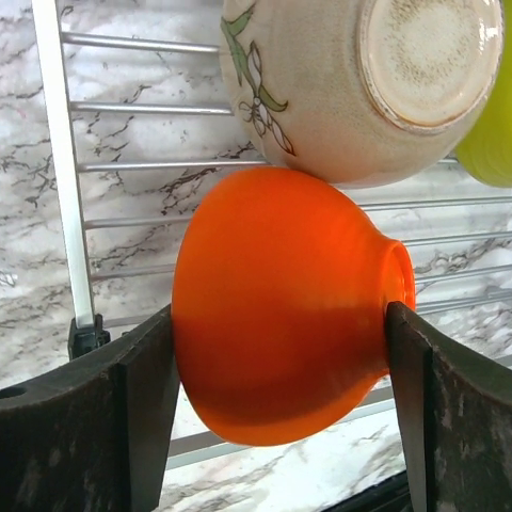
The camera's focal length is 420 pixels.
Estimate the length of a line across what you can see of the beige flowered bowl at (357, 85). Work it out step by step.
Physical size ≈ 9.7 cm
Opposite edges: (228, 93), (490, 93)
Size in the image = 490 - 228 = 262 px
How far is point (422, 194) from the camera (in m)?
0.290
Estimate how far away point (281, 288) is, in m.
0.125
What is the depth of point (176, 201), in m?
0.226
